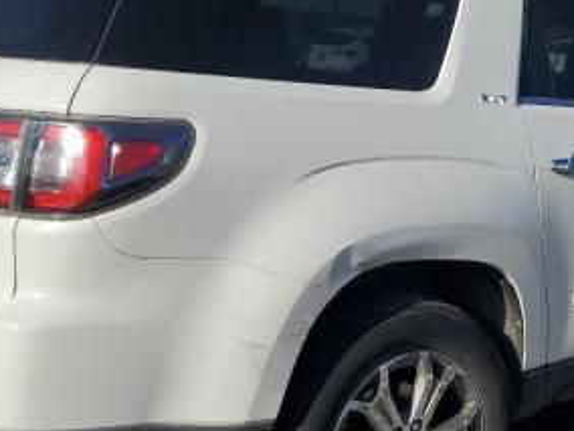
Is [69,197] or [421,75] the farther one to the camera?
[421,75]

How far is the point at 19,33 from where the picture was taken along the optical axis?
8.67 feet

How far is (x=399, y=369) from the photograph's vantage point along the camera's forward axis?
9.55 feet

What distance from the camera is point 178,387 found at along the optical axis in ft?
8.22

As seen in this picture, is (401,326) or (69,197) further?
(401,326)

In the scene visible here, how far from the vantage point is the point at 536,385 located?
3.27 m

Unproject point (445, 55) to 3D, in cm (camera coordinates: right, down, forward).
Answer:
(45, -45, 301)

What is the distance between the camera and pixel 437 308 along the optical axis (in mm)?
2918

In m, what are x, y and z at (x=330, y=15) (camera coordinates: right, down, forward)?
(0.11, -0.52, 2.82)

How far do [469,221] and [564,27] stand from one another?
0.87 m

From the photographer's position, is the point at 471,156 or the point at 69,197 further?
the point at 471,156

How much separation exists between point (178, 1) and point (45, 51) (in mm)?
330

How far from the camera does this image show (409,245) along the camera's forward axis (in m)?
2.78

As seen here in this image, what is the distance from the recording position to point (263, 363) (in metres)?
2.55

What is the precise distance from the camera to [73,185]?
7.81ft

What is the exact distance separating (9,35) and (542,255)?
63.1 inches

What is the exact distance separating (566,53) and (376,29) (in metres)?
0.78

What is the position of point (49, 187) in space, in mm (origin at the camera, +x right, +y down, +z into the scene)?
(-514, -62, 2392)

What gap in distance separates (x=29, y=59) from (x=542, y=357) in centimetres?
174

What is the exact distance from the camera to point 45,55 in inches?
99.5

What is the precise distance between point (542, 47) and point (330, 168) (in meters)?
1.00
